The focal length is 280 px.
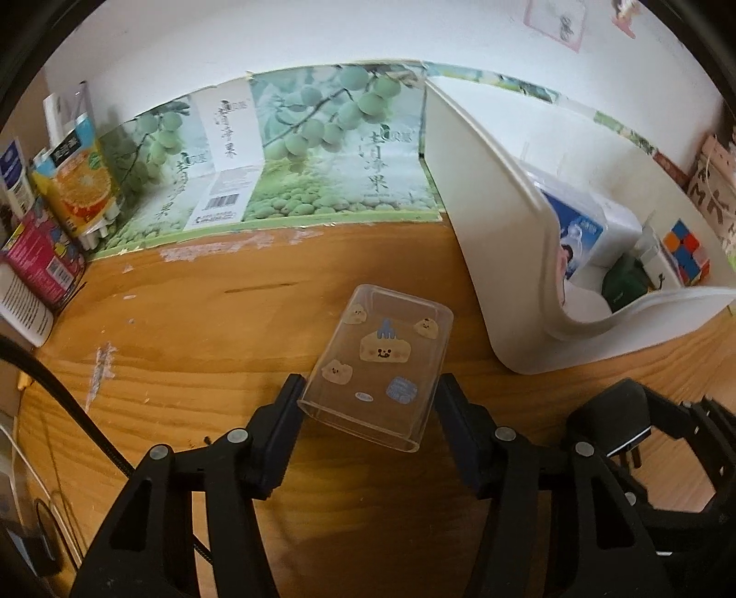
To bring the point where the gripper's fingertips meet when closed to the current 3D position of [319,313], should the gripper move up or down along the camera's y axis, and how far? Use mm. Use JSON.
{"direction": "up", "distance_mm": 31}

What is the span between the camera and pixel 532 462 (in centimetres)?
6.0

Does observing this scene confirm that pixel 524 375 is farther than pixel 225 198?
No

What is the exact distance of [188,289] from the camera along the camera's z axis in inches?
6.57

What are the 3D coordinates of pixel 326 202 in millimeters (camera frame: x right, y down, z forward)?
(-33, -83, 212)

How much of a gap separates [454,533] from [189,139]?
373 millimetres

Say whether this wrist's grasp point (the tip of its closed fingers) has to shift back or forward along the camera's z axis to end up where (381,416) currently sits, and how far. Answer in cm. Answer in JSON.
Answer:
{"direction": "back", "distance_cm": 4.1}

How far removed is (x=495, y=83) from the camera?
18.6 cm

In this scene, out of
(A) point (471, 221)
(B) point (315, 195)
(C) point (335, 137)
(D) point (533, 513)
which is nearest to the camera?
(D) point (533, 513)

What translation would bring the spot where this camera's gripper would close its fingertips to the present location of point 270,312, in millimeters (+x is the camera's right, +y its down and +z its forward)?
(-57, -32, 27)

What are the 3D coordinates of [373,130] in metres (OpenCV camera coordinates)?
(0.005, -0.171, 0.234)

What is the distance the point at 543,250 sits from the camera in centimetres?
8.1

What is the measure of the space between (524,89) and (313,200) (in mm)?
241

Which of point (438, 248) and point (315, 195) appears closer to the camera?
point (438, 248)

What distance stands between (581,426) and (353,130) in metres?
0.288

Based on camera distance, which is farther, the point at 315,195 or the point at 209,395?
the point at 315,195

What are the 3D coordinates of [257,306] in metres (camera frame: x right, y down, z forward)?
(-0.066, -0.001, 0.160)

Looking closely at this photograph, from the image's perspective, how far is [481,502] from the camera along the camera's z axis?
0.333ft

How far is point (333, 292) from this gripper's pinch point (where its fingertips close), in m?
0.059

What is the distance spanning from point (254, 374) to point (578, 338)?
0.148 meters

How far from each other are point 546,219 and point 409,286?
99 millimetres

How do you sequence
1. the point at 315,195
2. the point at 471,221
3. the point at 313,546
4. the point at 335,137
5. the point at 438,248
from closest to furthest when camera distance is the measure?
the point at 313,546 < the point at 471,221 < the point at 438,248 < the point at 315,195 < the point at 335,137

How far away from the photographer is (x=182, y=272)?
175mm

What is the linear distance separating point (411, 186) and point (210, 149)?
0.682 ft

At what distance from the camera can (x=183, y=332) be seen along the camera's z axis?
148mm

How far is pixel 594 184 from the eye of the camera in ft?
0.857

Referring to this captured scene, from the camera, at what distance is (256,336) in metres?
0.149
